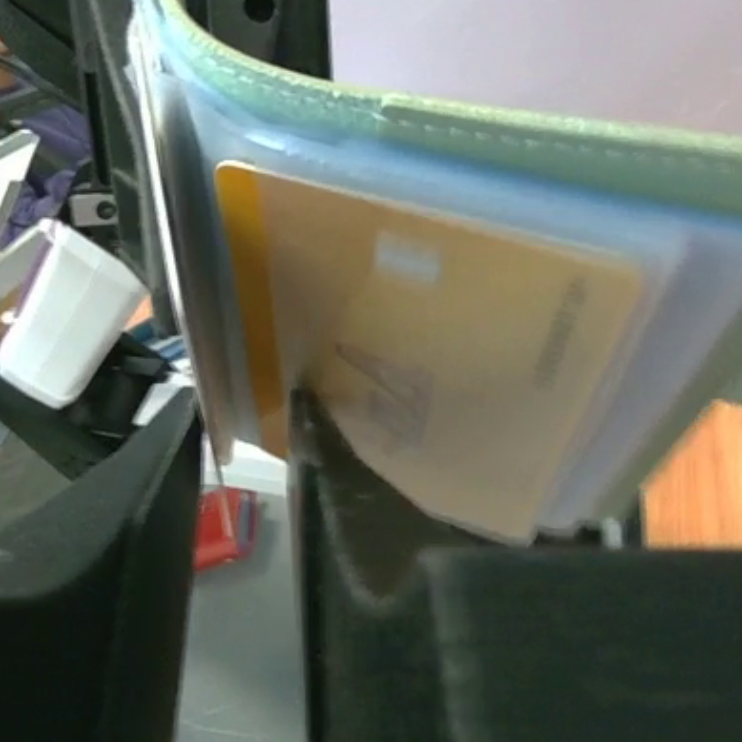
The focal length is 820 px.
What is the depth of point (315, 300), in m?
0.12
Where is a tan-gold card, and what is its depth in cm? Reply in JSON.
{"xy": [443, 321], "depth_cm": 11.4}
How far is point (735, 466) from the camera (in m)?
0.51
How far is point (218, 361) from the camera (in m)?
0.14
